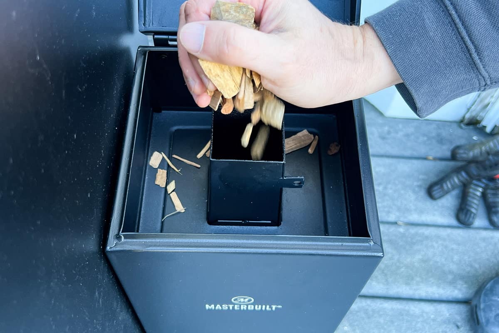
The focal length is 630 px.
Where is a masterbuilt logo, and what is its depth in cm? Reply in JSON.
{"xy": [242, 305], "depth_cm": 55.7}
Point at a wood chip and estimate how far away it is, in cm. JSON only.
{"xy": [223, 77], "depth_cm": 47.0}
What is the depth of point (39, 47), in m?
0.376
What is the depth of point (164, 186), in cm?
56.3
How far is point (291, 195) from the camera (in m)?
0.567
